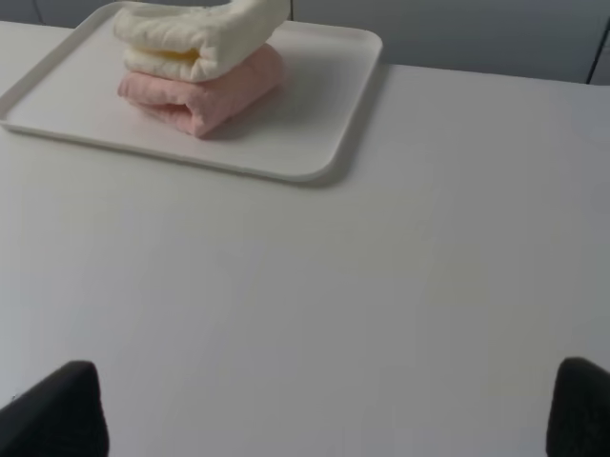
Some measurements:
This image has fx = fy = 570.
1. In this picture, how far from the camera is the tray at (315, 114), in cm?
Estimated at 59.6 cm.
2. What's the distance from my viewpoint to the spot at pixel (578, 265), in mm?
447 mm, roughly.
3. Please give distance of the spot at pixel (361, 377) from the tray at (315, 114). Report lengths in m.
0.303 m
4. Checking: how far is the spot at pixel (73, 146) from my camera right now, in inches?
The depth is 22.7 in.
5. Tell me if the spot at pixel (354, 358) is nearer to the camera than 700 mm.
yes
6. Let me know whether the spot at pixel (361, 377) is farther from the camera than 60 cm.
no
